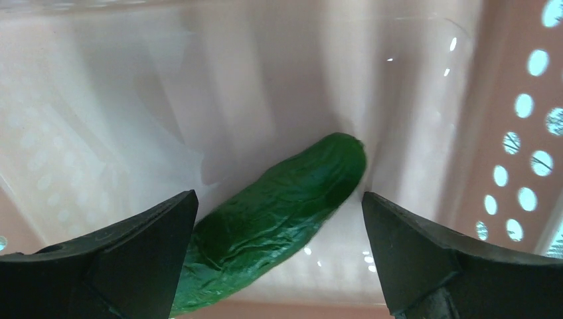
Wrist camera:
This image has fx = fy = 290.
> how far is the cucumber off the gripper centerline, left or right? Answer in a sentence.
The horizontal offset in the image from the tool tip to the cucumber is 0.7 cm to the left.
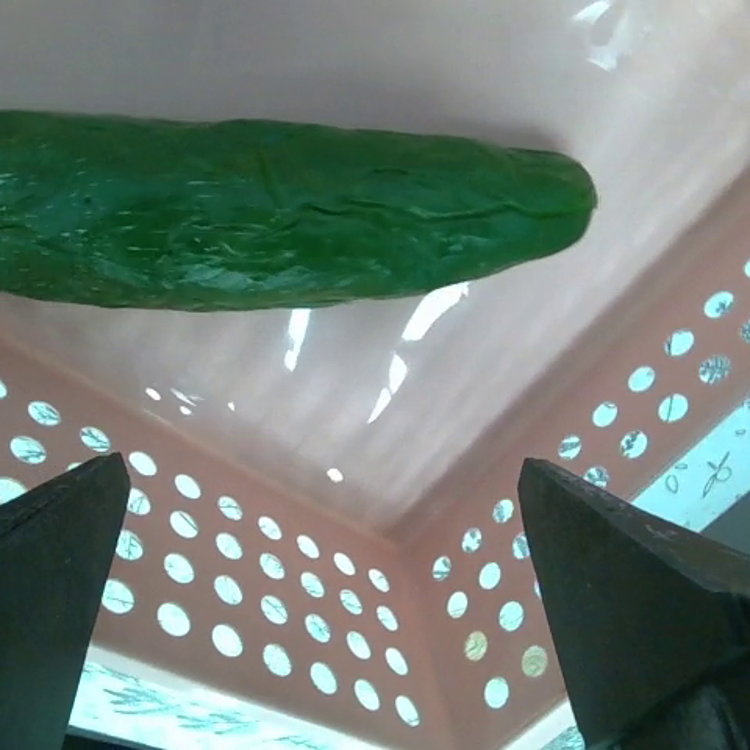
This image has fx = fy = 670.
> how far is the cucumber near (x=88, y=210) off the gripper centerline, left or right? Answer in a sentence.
The horizontal offset in the image from the tool tip to the cucumber is 4.9 cm to the left.
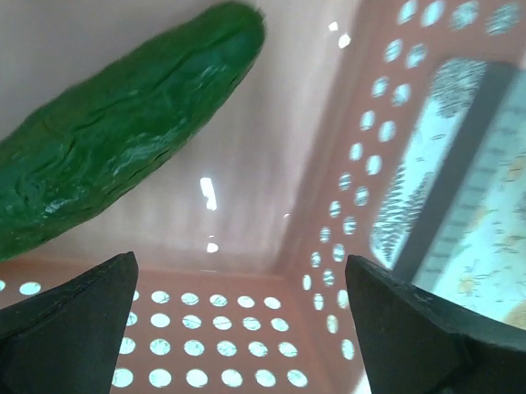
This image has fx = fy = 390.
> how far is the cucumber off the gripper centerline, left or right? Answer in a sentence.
The horizontal offset in the image from the tool tip to the cucumber is 5.2 cm to the left.
